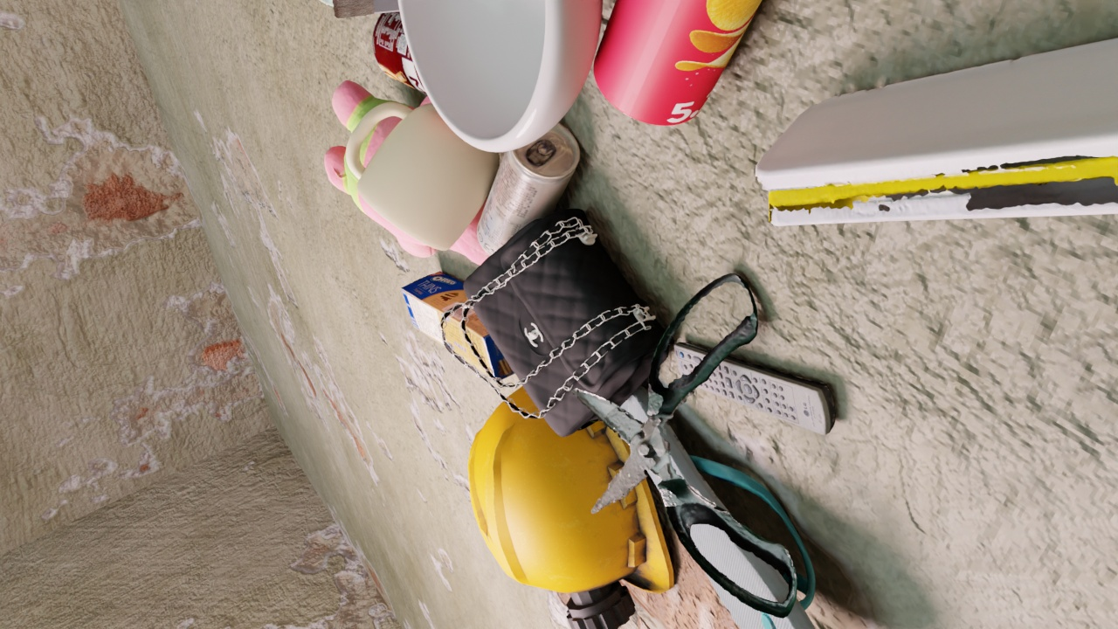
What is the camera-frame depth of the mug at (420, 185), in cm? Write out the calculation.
Edge pixels: (358, 124), (477, 215)
True size across the line of sight ~ 12.4 cm
Apparent size = sqrt((477 - 358)**2 + (215 - 124)**2) = 150 px
Focal length ~ 800 px
Depth = focal length * true size / apparent size = 800 * 12.4 / 150 = 66.1 cm
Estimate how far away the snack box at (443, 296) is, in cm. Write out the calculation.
Edge pixels: (439, 272), (498, 377)
True size across the line of sight ~ 13.0 cm
Apparent size = sqrt((498 - 439)**2 + (377 - 272)**2) = 120 px
Depth = focal length * true size / apparent size = 800 * 13.0 / 120 = 86.7 cm
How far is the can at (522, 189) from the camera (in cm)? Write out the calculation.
Edge pixels: (477, 224), (578, 146)
True size across the line of sight ~ 10.2 cm
Apparent size = sqrt((578 - 477)**2 + (224 - 146)**2) = 128 px
Depth = focal length * true size / apparent size = 800 * 10.2 / 128 = 63.7 cm
